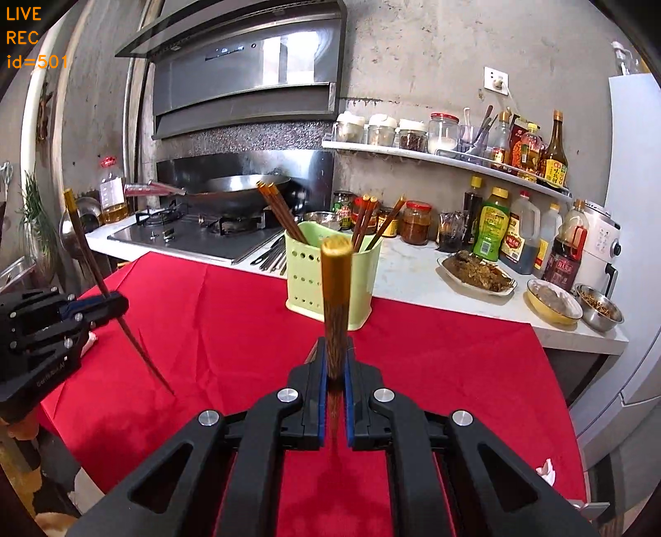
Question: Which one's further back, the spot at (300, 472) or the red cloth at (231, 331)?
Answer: the red cloth at (231, 331)

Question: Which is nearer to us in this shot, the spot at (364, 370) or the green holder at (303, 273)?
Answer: the spot at (364, 370)

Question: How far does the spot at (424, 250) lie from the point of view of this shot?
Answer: 754 mm

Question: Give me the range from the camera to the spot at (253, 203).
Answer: 662 mm

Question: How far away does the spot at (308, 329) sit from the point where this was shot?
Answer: 399 mm

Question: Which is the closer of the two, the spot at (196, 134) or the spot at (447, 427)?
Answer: the spot at (447, 427)

